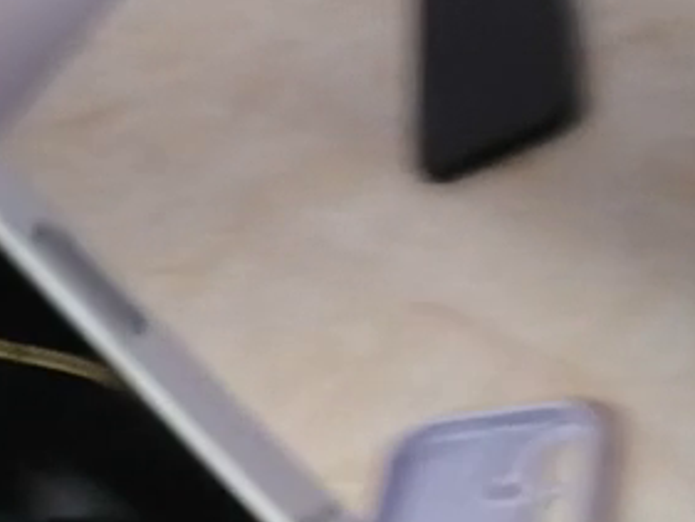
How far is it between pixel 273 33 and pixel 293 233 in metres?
0.156

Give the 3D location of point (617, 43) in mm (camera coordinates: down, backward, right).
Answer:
(-81, -466, 102)

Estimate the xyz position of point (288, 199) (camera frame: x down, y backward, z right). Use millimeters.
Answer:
(-26, -534, -25)

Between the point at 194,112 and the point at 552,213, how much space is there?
0.257m

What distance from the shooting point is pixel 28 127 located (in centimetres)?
75.2

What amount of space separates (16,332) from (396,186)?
373mm

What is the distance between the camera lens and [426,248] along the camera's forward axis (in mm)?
463

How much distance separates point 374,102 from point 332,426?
6.45 inches

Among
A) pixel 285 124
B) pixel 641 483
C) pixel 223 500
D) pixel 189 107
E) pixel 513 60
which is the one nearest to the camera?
pixel 223 500

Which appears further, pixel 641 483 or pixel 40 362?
pixel 641 483

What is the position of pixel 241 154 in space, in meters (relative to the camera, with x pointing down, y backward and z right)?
(-0.049, -0.579, -0.049)

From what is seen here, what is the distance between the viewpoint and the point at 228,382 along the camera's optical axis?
0.483 meters

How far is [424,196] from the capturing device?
48.2 cm

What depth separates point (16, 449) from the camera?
13.2cm

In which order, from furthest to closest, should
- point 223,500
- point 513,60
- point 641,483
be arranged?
point 513,60 → point 641,483 → point 223,500

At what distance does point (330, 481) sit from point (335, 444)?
1.4 centimetres

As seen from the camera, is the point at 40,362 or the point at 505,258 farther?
the point at 505,258

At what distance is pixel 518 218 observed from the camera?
44.2cm

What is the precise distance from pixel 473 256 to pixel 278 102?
18.0cm

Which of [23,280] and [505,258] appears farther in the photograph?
[505,258]

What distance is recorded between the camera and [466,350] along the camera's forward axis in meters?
0.420

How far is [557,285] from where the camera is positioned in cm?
41.1

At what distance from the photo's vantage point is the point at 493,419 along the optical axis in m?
0.394
